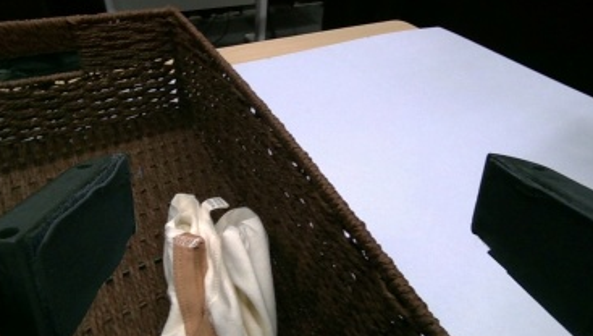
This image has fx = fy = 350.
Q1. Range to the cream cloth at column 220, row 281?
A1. About 20.6 cm.

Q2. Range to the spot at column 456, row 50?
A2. About 63.0 cm.

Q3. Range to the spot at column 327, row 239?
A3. About 18.0 cm.

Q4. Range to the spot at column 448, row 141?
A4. About 41.8 cm.

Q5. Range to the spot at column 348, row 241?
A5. About 16.2 cm.

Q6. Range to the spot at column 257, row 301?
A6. About 19.3 cm.

